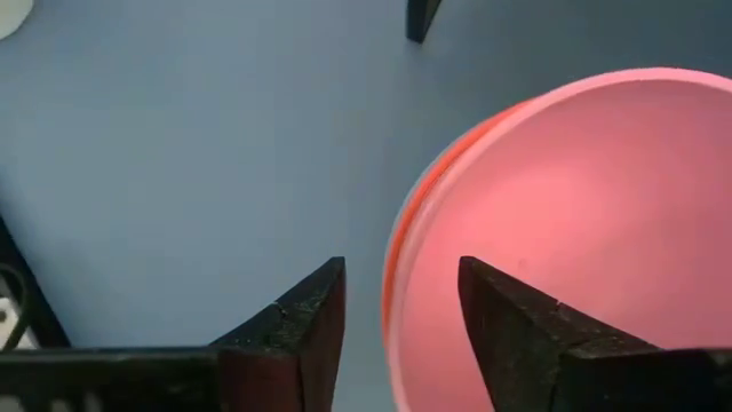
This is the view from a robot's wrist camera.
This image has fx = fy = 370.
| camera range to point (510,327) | 0.076 m |
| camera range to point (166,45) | 0.250 m |
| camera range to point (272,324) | 0.066 m |
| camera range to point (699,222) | 0.142 m |
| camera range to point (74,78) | 0.257 m |
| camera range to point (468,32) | 0.232 m |
